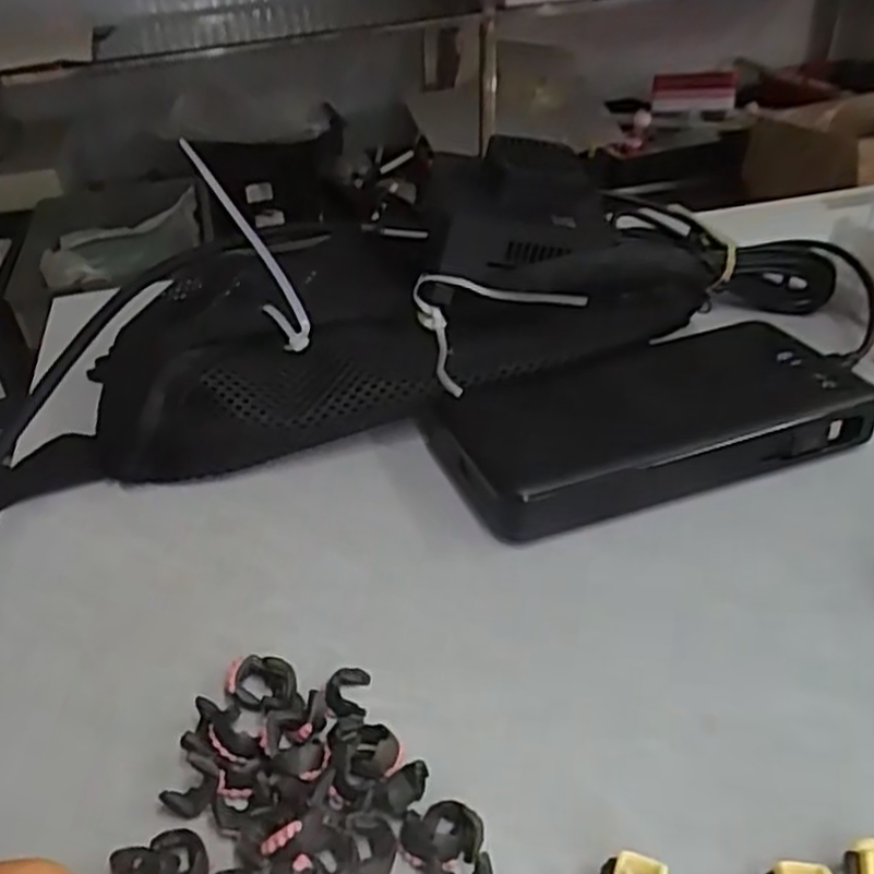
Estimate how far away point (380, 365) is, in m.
0.337
